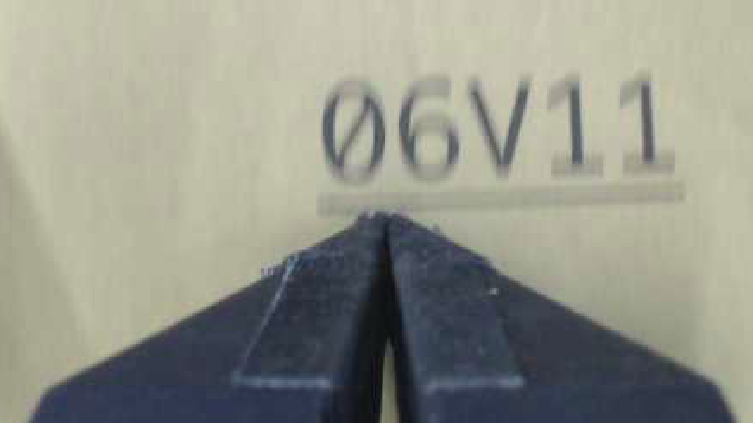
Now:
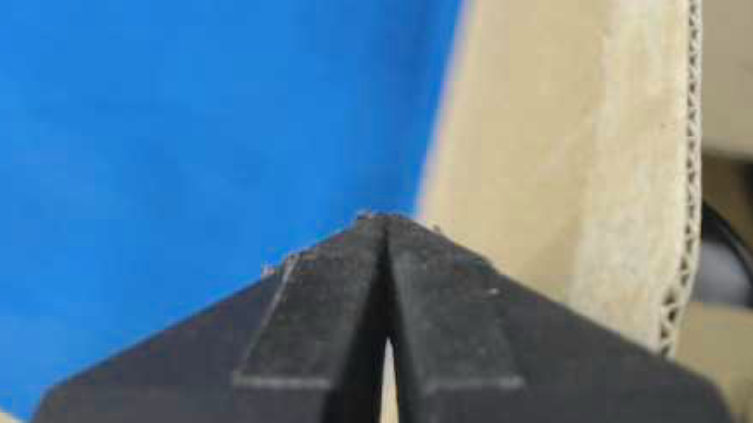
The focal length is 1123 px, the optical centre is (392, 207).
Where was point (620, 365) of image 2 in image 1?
on the gripper
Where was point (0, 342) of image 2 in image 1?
out of view
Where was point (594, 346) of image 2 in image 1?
on the gripper
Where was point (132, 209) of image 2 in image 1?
out of view
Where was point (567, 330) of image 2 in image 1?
on the gripper
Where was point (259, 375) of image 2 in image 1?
on the gripper
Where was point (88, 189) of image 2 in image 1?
out of view
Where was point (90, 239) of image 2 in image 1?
out of view
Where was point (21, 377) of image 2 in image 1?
out of view
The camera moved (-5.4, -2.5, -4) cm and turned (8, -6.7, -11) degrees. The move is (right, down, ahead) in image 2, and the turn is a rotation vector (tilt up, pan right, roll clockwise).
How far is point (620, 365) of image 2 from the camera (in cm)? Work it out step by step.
Match in image 1: it moves with the camera, so can't triangulate
Depth ≈ 10.0 cm
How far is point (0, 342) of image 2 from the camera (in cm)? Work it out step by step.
Match in image 1: out of view, so can't triangulate
Depth ≈ 35.8 cm
